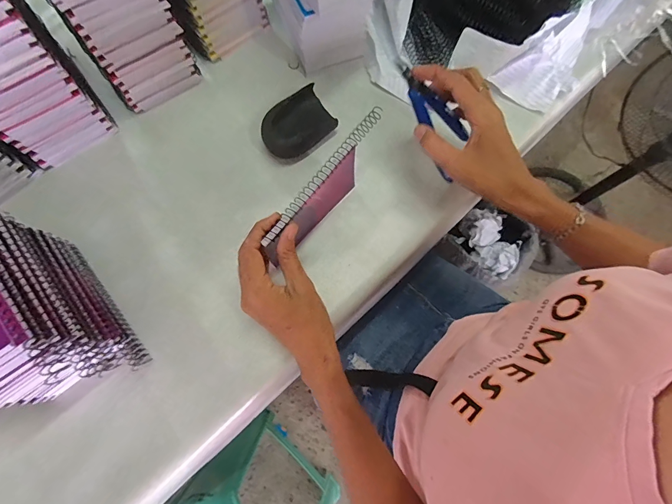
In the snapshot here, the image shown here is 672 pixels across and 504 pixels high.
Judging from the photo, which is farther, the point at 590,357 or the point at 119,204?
the point at 119,204

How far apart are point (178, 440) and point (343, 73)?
17.65 inches

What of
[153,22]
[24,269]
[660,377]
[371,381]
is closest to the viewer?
[660,377]

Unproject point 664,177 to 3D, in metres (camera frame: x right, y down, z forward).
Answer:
(0.695, -0.158, 0.770)

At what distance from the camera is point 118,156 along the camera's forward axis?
0.42 metres

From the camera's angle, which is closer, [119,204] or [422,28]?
[119,204]

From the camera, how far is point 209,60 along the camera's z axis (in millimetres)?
458

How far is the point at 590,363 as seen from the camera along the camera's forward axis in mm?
224

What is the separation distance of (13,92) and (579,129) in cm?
155.4

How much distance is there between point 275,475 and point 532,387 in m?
1.00

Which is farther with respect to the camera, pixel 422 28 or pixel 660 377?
pixel 422 28

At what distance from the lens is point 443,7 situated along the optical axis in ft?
1.52

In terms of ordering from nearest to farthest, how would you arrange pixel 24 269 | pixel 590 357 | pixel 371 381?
pixel 590 357
pixel 24 269
pixel 371 381

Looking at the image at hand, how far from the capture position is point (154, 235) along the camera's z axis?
389mm

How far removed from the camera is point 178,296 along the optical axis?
0.38 meters

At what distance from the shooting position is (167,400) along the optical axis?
0.35 metres

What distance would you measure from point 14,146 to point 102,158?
0.08m

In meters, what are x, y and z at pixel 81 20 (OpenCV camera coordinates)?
(-0.230, -0.209, 0.329)

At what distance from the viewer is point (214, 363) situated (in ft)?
1.19

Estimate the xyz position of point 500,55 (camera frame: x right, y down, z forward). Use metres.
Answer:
(0.181, -0.217, 0.400)

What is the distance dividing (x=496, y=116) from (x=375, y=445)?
32.0 cm

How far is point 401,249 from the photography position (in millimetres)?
403

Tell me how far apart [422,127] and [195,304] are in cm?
28.6
